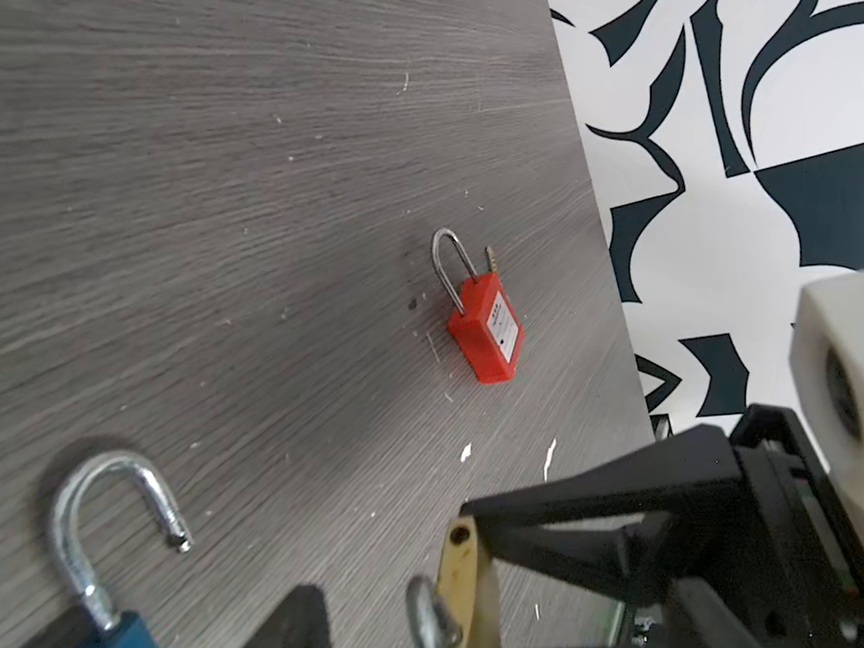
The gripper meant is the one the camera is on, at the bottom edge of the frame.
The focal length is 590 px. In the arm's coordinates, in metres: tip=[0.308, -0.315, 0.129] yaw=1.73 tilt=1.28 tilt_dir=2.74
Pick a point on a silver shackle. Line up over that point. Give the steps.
Silver shackle: pixel (125, 463)
Going straight down, the gripper lands at: (88, 624)
Offset right in the image ~ -0.002 m
Offset up in the image ~ 0.036 m
Image right, in the arm's axes = (cos(yaw), sin(yaw)) = (cos(1.73), sin(1.73)) = (-0.159, 0.987)
Image up, in the arm's axes = (-sin(yaw), cos(yaw)) = (-0.987, -0.159)
Move = offset right * image right + offset up * image up = -0.002 * (-0.159, 0.987) + 0.036 * (-0.987, -0.159) = (-0.035, -0.008) m
Goal = tip + move = (0.308, -0.315) + (-0.035, -0.008) = (0.273, -0.323) m
Length of the move = sqrt((-0.035)**2 + (-0.008)**2) = 0.036 m
Lined up before moving (within 0.02 m)? 0.036 >= 0.02, so no
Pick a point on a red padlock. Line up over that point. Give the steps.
Red padlock: pixel (485, 327)
Going straight down, the gripper lands at: (88, 624)
Offset right in the image ~ 0.158 m
Offset up in the image ~ 0.130 m
Image right, in the arm's axes = (cos(yaw), sin(yaw)) = (cos(1.73), sin(1.73)) = (-0.159, 0.987)
Image up, in the arm's axes = (-sin(yaw), cos(yaw)) = (-0.987, -0.159)
Move = offset right * image right + offset up * image up = 0.158 * (-0.159, 0.987) + 0.130 * (-0.987, -0.159) = (-0.153, 0.135) m
Goal = tip + move = (0.308, -0.315) + (-0.153, 0.135) = (0.155, -0.180) m
Length of the move = sqrt((-0.153)**2 + 0.135**2) = 0.204 m
Lined up before moving (within 0.02 m)? 0.204 >= 0.02, so no
